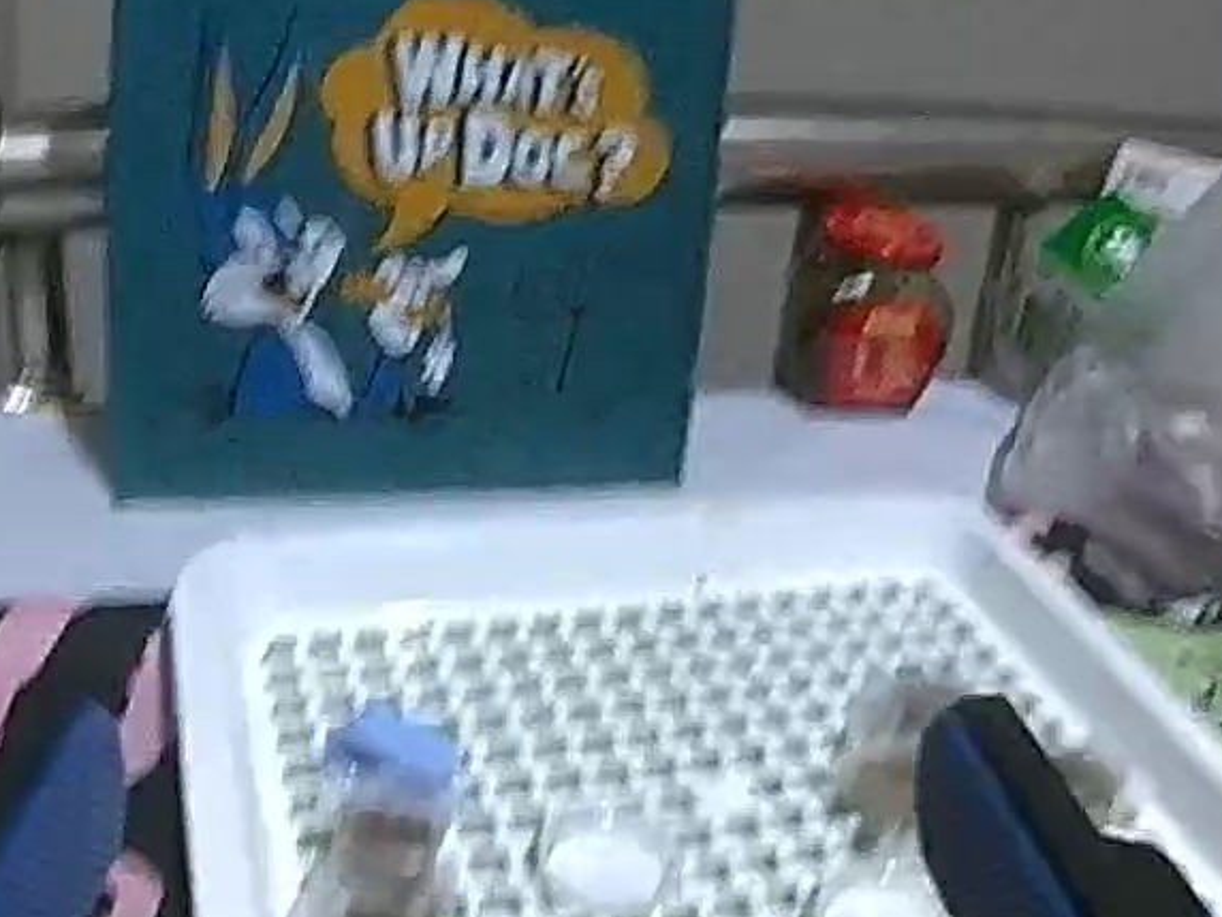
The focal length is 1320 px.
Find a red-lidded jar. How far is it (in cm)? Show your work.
Location: (868, 302)
Opposite edges: (848, 414), (889, 202)
Size in the image = sqrt((889 - 848)^2 + (414 - 202)^2) = 216 px
Actual size: about 11.3 cm
Distance from the camera = focal length * actual size / size in the image = 1320 * 11.3 / 216 = 69.1 cm
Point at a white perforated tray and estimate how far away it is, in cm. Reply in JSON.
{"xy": [1176, 755], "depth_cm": 38.2}
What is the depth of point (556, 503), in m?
0.58
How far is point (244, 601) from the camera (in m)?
0.44
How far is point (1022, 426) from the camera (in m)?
0.60
